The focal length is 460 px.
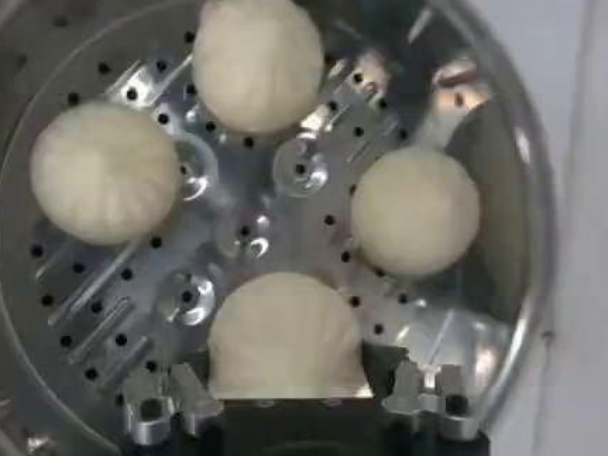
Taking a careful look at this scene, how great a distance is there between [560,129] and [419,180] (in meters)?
0.317

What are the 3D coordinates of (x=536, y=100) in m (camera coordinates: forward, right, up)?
(0.489, 0.234, 0.128)

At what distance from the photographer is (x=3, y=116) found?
235mm

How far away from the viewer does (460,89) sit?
0.262 metres

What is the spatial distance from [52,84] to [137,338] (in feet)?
0.503

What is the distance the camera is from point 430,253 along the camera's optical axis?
259mm

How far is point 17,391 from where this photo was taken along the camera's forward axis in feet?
0.734

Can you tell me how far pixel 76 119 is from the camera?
22.1 centimetres

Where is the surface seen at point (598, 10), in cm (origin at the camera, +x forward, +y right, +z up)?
(49.4, 29.5, 21.8)

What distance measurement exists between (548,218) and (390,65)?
12.8cm

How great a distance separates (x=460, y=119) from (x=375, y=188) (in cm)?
6.2

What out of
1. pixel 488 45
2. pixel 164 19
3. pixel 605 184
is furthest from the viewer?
pixel 605 184

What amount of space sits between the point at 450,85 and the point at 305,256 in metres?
0.127

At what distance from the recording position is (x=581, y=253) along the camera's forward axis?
471 mm

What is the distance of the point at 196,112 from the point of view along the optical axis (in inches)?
10.85

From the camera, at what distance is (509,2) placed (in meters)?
0.490

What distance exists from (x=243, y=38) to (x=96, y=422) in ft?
0.738

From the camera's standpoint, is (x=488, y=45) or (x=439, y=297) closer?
(x=488, y=45)

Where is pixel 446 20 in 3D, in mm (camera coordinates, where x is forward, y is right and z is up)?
(237, 70, 102)

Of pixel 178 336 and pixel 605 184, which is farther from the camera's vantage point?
pixel 605 184

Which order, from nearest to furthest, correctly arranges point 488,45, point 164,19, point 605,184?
point 488,45
point 164,19
point 605,184

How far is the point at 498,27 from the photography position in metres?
0.486

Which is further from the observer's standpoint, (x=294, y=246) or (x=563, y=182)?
(x=563, y=182)
